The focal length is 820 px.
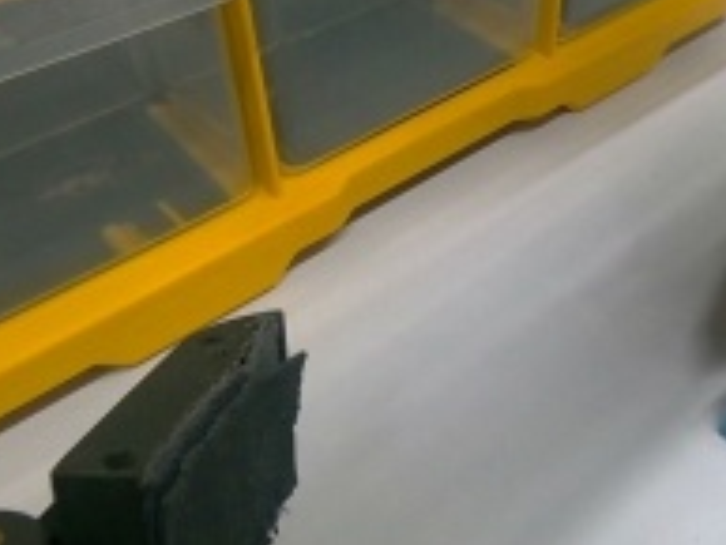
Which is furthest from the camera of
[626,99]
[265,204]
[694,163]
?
[626,99]

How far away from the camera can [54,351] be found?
0.726 feet

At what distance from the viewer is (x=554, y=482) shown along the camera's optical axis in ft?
0.67

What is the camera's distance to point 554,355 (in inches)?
9.21

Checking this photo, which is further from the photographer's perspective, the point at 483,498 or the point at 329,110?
the point at 329,110

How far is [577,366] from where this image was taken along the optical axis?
0.23 m

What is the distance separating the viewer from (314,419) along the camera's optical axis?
0.740 ft

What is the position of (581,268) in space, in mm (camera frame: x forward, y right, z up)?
(258, 71, 1)

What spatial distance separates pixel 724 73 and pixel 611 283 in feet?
0.47

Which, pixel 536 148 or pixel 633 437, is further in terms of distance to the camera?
pixel 536 148

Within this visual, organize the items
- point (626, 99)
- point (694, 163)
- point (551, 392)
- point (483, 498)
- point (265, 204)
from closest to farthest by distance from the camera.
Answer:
point (483, 498) < point (551, 392) < point (265, 204) < point (694, 163) < point (626, 99)

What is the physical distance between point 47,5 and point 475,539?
15.0 cm

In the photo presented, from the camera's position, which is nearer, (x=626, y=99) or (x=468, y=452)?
(x=468, y=452)

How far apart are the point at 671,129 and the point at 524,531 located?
0.18 m

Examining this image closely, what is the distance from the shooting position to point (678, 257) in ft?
0.85

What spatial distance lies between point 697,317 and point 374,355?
0.10 meters

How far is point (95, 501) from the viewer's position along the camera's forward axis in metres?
0.07

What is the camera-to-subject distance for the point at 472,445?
0.21 metres

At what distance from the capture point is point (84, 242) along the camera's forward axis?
8.89 inches

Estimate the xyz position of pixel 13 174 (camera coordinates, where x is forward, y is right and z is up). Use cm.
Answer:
(20.3, -7.8, 2.2)

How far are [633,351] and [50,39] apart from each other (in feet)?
0.55

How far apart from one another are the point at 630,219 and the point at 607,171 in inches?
1.08

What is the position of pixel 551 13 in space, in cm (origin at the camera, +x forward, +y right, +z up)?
(29.0, 6.8, 9.3)
